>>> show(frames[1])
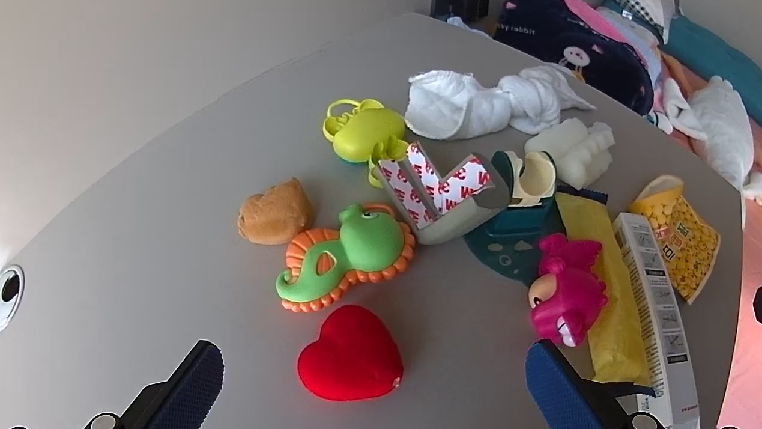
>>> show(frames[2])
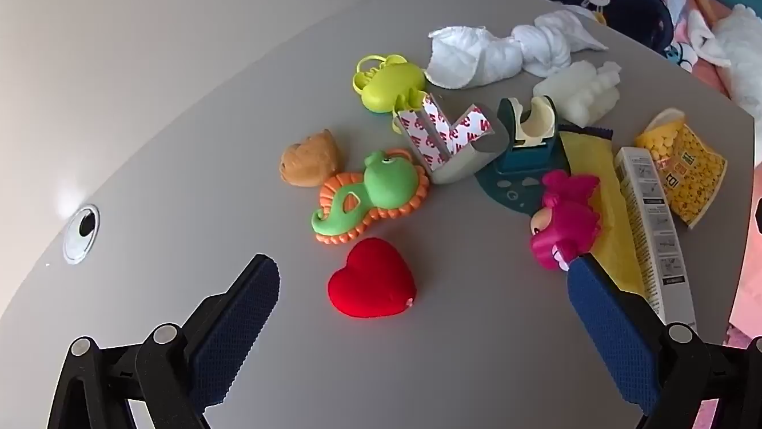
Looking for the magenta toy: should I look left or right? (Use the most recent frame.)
Right.

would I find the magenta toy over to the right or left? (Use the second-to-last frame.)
Right.

